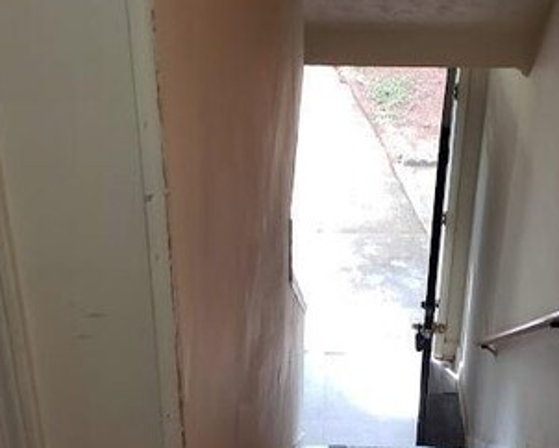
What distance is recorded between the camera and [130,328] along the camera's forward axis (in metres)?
1.12

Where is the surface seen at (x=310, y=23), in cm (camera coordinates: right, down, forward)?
(13, -89, 453)

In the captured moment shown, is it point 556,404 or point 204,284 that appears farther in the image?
point 556,404

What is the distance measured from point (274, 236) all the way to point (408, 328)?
402 cm

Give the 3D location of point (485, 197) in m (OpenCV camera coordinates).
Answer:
(1.18, -0.15, 5.89)

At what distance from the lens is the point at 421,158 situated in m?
8.87

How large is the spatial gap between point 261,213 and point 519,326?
74.7 inches

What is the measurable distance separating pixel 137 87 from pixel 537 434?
130 inches

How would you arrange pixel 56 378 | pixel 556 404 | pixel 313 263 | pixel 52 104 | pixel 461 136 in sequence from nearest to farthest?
pixel 52 104
pixel 56 378
pixel 556 404
pixel 461 136
pixel 313 263

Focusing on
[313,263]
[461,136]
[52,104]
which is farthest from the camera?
[313,263]

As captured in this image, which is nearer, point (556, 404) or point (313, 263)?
point (556, 404)

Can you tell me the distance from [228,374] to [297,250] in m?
5.74

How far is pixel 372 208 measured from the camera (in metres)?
8.21

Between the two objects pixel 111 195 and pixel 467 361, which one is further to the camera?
pixel 467 361

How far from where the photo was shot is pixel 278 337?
3.87 meters

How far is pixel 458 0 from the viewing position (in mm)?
4180

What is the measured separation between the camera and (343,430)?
21.2ft

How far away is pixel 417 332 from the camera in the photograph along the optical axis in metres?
6.89

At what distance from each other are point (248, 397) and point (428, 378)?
4454mm

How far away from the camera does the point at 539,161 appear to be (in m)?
4.18

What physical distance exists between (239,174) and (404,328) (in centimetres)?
543

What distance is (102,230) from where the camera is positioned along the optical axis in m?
1.04

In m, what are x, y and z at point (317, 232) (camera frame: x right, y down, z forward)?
(0.29, 0.06, 7.88)
